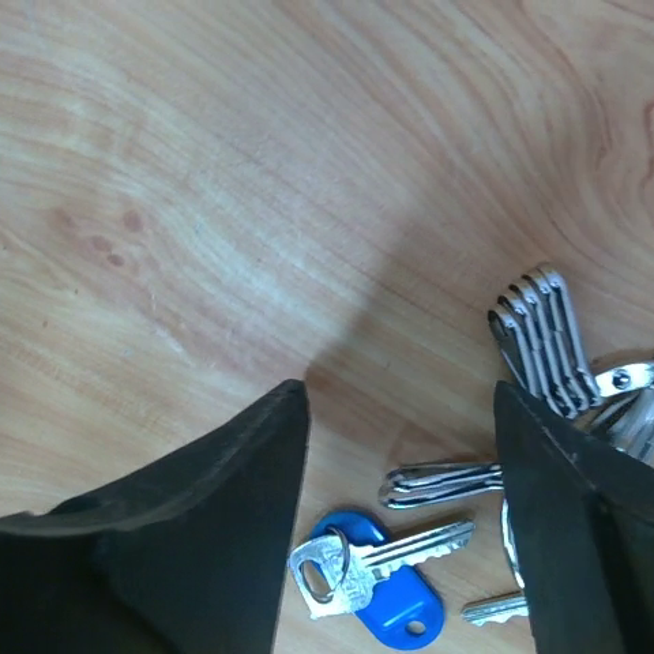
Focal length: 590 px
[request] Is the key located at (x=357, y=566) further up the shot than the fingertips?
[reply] no
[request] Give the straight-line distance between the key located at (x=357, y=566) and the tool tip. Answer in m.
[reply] 0.05 meters
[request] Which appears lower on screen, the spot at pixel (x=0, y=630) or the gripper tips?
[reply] the spot at pixel (x=0, y=630)
